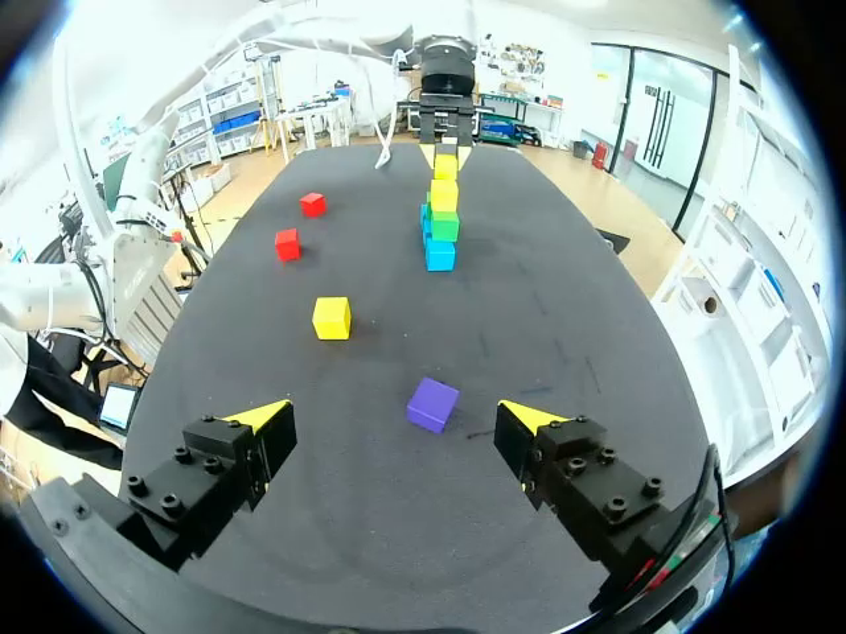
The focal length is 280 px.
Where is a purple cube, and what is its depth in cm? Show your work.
Position in the image: (434, 404)
Opposite edges: (413, 395), (451, 414)
Size in pixels = √((451 - 413)² + (414 - 395)²) = 42 px
True size ≈ 3.1 cm
Depth = focal length · true size / size in pixels = 280 · 3.1 / 42 = 20.7 cm
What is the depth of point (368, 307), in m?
0.297
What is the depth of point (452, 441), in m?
0.200
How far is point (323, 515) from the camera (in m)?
0.157
